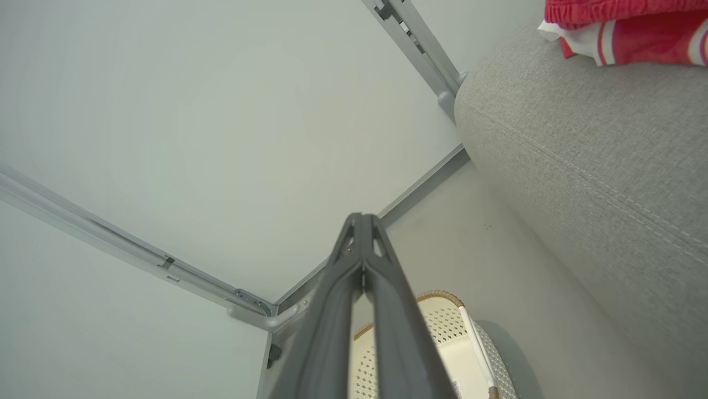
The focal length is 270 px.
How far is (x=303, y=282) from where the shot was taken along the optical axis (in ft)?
3.337

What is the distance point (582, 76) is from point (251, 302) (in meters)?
1.094

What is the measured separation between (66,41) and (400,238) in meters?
0.980

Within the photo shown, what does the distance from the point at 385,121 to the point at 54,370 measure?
92.4 centimetres

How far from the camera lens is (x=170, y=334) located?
718mm

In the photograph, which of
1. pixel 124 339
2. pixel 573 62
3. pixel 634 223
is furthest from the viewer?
pixel 124 339

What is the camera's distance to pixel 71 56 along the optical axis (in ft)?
1.941

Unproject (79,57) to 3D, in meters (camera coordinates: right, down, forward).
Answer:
(-0.635, -0.330, 0.595)

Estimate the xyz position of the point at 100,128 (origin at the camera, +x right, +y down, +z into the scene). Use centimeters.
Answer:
(-65.4, -18.4, 68.0)

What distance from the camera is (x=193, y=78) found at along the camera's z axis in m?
0.646

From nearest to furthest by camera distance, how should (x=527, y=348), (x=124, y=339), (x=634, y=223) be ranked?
(x=634, y=223)
(x=527, y=348)
(x=124, y=339)

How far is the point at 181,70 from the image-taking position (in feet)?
2.086

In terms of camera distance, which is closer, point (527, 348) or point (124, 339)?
point (527, 348)

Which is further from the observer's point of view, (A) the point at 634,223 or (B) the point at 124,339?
(B) the point at 124,339

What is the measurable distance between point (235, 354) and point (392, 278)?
93.5 cm

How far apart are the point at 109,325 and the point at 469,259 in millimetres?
876

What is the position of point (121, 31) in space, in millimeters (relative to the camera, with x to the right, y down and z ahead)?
(-519, -378, 582)

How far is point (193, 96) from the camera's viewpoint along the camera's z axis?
66.6 centimetres

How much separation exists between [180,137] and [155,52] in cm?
20.2

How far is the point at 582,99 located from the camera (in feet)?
0.770

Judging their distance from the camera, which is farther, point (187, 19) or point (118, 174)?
point (118, 174)

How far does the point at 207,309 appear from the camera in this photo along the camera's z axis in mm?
838

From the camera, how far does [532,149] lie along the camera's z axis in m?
0.274
